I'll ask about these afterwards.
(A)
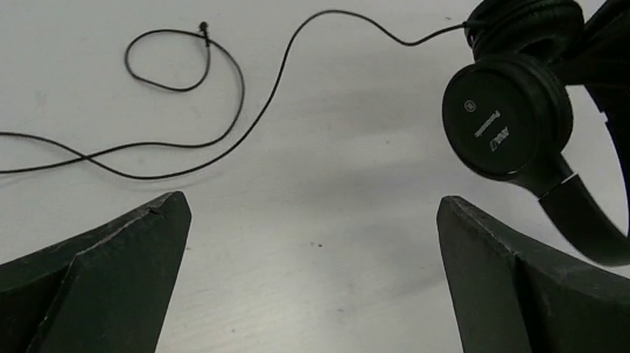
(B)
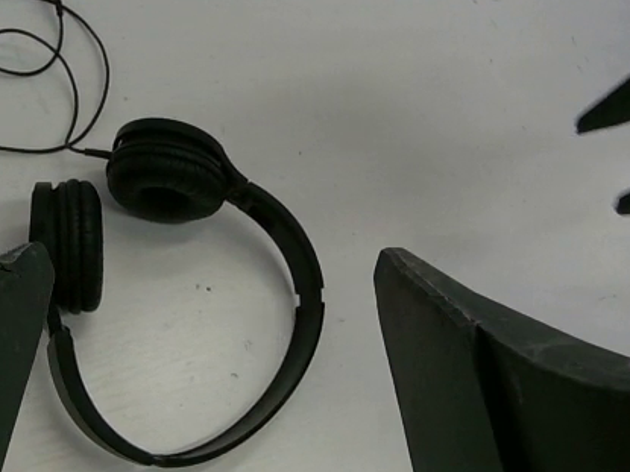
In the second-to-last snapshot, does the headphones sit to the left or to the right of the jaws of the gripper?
right
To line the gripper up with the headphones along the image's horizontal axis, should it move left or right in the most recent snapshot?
left
